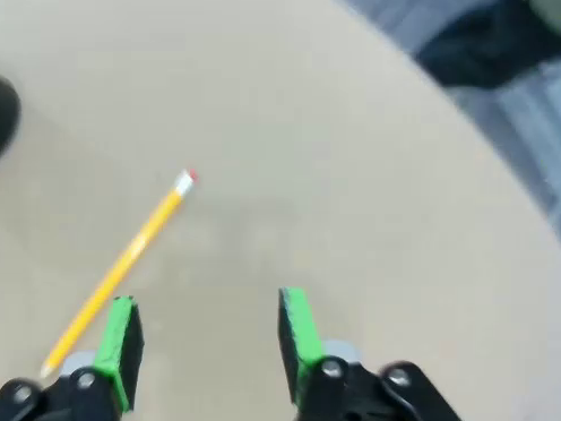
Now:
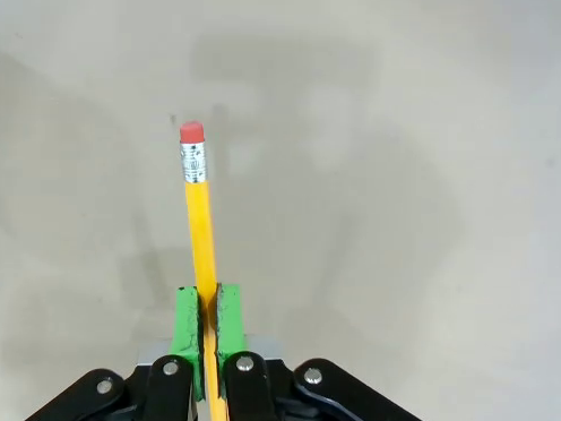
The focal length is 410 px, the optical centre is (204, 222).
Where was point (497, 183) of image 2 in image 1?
[379, 231]
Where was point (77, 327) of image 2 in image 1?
[64, 323]
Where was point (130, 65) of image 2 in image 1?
[134, 137]
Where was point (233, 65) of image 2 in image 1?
[200, 145]
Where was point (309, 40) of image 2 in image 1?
[249, 133]
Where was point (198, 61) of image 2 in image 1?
[178, 140]
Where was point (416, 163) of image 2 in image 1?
[317, 215]
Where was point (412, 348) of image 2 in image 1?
hidden
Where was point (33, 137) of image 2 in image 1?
[59, 176]
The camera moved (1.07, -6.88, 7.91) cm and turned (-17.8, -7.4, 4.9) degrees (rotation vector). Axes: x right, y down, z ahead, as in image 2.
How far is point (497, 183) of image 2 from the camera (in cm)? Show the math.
Same point in image 1: (379, 231)
Lens distortion: too large to triangulate
Depth by eye: about 16.9 cm
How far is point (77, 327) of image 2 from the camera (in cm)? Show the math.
Same point in image 1: (64, 323)
Lens distortion: too large to triangulate
Depth by eye: about 21.3 cm
